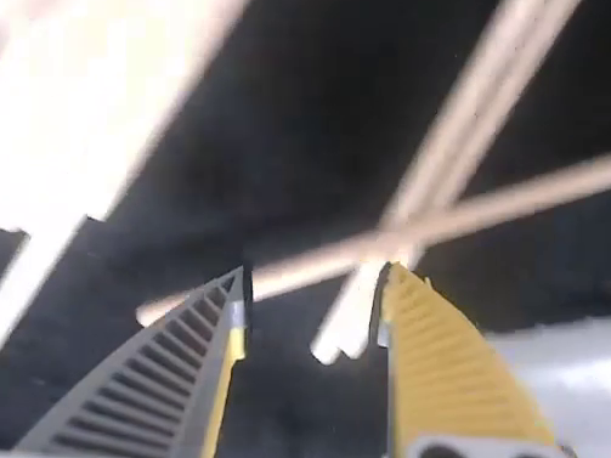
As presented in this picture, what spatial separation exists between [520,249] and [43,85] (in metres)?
0.129

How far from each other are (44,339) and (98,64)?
0.082m

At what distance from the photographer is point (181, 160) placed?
13.3 cm

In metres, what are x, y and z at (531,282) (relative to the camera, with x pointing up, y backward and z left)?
(-0.016, -0.164, -0.067)

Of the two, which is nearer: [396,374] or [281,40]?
[396,374]

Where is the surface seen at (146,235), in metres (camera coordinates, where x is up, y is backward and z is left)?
(-0.002, -0.143, 0.041)

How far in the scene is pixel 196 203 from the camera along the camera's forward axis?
5.52 inches

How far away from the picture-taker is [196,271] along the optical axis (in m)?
0.151

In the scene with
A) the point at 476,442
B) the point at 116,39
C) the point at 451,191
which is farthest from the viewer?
the point at 451,191

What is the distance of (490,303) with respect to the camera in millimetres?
167

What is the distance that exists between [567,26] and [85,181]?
118mm

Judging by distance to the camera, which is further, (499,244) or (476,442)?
(499,244)

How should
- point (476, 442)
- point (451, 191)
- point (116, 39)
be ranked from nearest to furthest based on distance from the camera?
point (476, 442)
point (116, 39)
point (451, 191)

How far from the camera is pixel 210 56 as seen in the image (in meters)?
0.120

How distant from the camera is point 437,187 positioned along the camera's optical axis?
0.471 feet

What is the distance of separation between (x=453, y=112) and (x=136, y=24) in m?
0.075

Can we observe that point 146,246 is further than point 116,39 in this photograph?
Yes

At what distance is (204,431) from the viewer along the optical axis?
0.093 meters

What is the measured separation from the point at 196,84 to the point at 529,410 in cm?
9.2

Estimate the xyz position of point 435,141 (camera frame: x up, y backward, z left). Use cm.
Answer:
(2.2, -13.7, -3.2)

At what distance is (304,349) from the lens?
17.0cm

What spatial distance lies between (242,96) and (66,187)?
0.048 meters

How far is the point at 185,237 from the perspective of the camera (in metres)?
0.145
